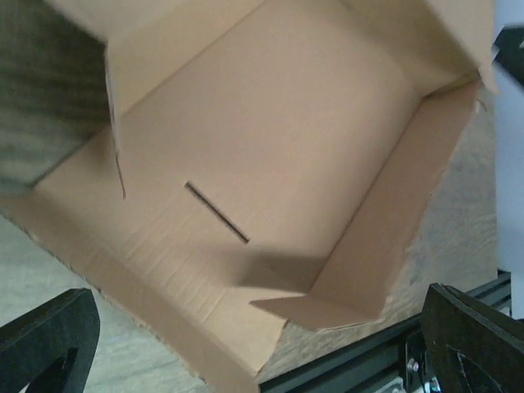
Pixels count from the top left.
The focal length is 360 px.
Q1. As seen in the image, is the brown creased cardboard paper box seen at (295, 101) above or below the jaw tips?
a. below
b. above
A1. b

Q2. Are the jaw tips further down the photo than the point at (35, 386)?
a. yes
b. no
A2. b

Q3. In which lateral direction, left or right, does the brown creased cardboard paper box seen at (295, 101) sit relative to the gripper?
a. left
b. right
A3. b

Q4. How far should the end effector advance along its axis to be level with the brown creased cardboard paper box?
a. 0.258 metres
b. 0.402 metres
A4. a

